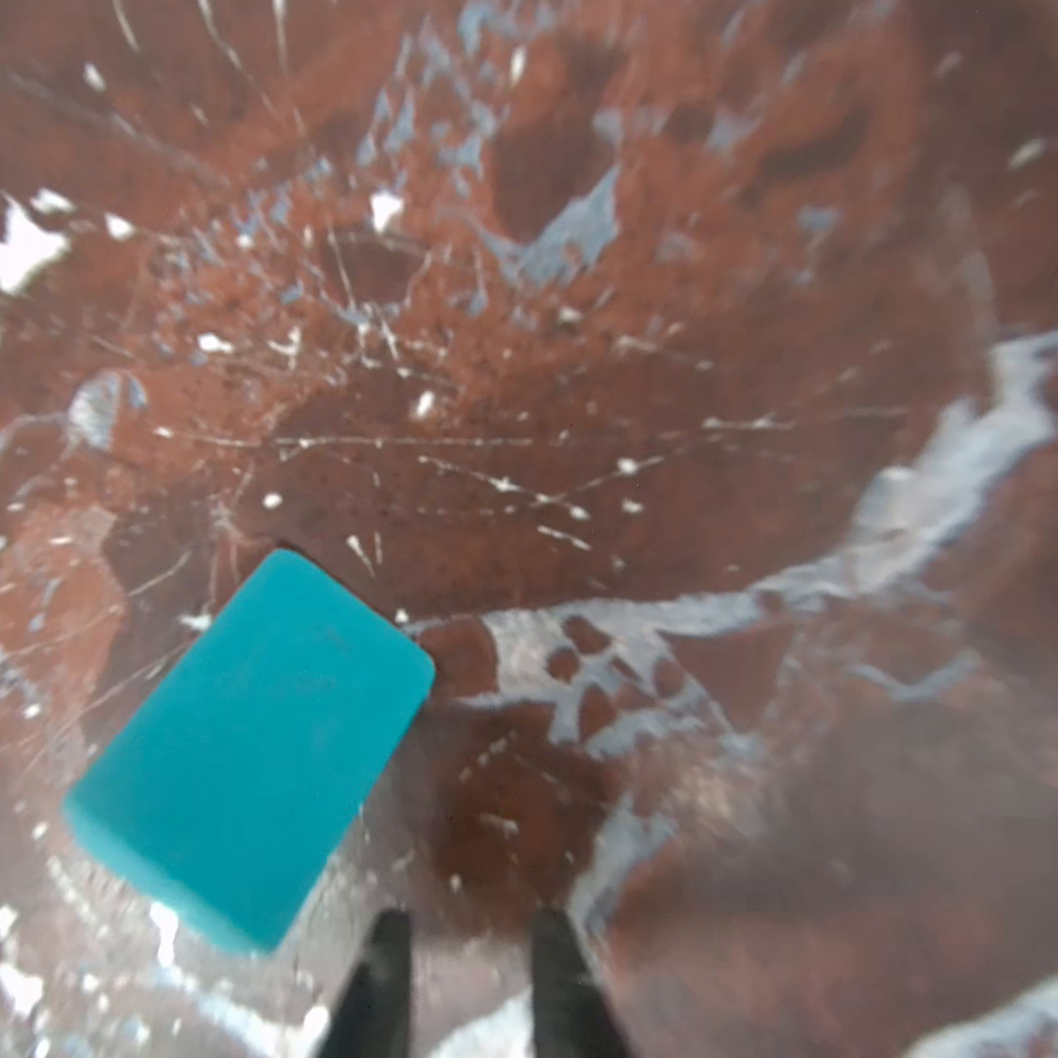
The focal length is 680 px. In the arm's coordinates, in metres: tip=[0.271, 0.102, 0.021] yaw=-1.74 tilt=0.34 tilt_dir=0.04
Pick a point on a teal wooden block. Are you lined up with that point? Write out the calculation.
Teal wooden block: pixel (216, 803)
Spot straight below the gripper: (462, 882)
Error right in the picture: about -0.027 m
Error up in the picture: about 0.025 m
Picture right, in the arm's axes = (cos(yaw), sin(yaw)) = (cos(-1.74), sin(-1.74)) = (-0.168, -0.986)
Picture up, in the arm's axes = (-sin(yaw), cos(yaw)) = (0.986, -0.168)
Move = error right * picture right + error up * picture up = -0.027 * (-0.168, -0.986) + 0.025 * (0.986, -0.168) = (0.029, 0.022) m
Goal = tip + move = (0.271, 0.102) + (0.029, 0.022) = (0.300, 0.124) m
Distance to move = sqrt(0.029^2 + 0.022^2) = 0.036 m
Lined up (within 0.02 m)? 0.036 >= 0.02, so no
